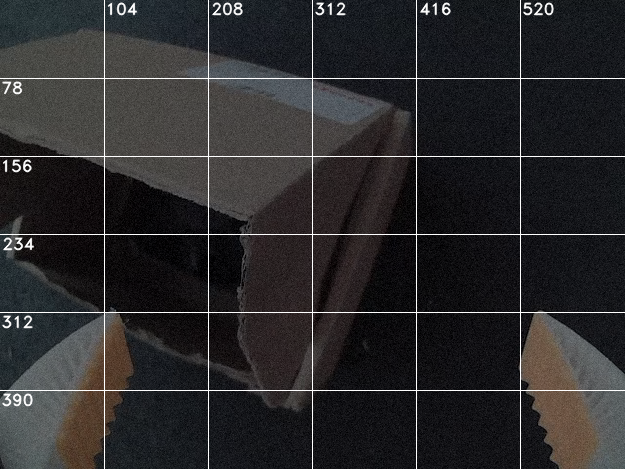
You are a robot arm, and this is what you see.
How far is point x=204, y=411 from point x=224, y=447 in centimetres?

Around 2.6 cm

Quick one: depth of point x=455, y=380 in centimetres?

Around 28.7 cm

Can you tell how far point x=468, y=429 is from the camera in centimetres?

Around 28.3 cm

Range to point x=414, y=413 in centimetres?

Around 29.0 cm

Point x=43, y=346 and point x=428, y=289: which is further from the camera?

Point x=43, y=346

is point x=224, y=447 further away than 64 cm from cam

No

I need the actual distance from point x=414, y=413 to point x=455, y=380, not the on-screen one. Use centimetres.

Around 3.0 cm

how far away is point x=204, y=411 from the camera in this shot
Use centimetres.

Around 31.2 cm

